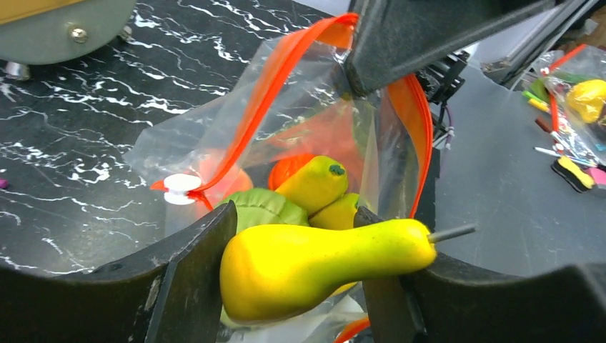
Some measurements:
distance the point at column 492, row 141 and the point at column 534, row 156
Use metres.
0.093
distance the point at column 437, row 254 and the point at column 65, row 308
Use metres.
0.086
distance the point at column 34, row 22 and the point at column 568, row 18
Use metres.
0.889
Depth reading at the point at column 568, row 18 in metres?
0.604
What's the z-distance of the point at column 492, row 141 from the camera in metres?
0.594
In terms of depth, which comes first from the camera: the point at column 534, row 156 or the point at column 65, row 308?
point at column 65, row 308
i need the depth for the point at column 437, row 254
Use metres.
0.087
